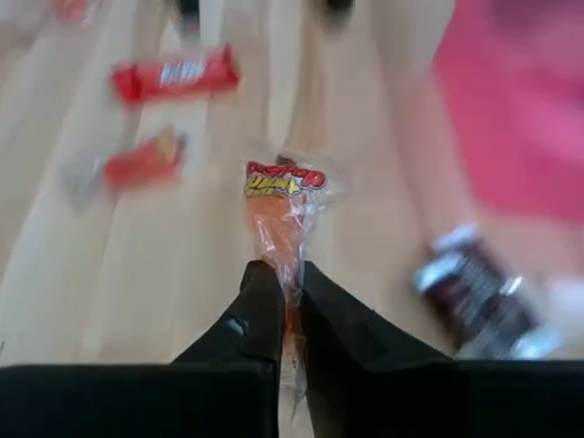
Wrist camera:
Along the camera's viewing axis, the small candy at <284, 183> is 104 millimeters out.
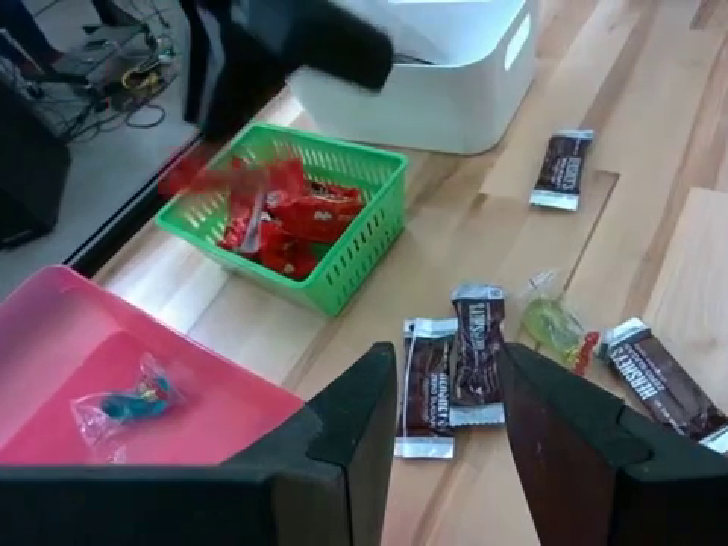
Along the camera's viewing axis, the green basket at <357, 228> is 293 millimeters out.
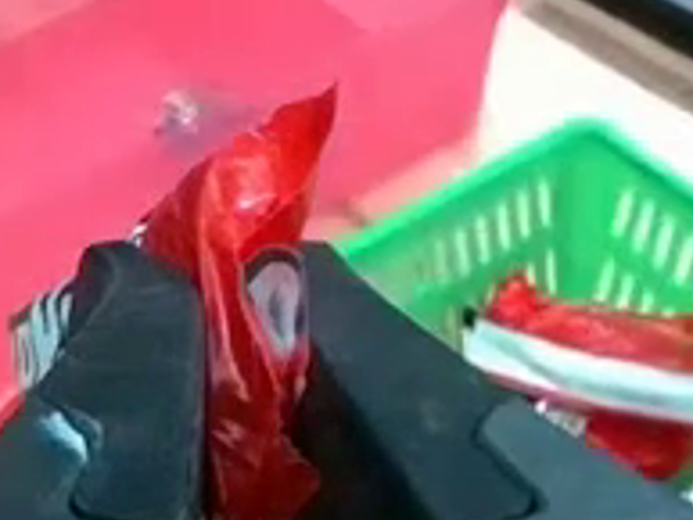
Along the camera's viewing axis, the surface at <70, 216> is 315 millimeters out.
